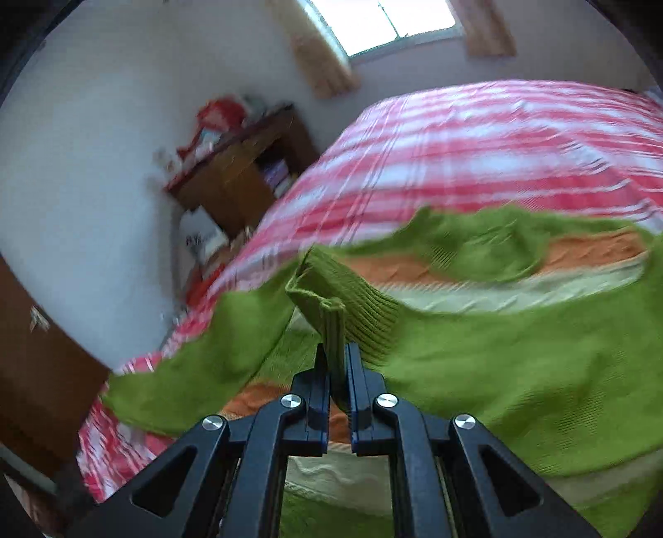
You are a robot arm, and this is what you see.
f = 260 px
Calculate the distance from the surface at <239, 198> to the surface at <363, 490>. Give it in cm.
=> ~154.0 cm
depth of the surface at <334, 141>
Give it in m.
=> ~1.980 m
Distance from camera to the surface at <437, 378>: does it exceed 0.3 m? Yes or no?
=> No
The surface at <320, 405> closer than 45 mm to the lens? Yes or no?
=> No
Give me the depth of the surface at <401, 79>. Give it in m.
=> ~1.379 m
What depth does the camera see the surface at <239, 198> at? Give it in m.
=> ~1.392 m
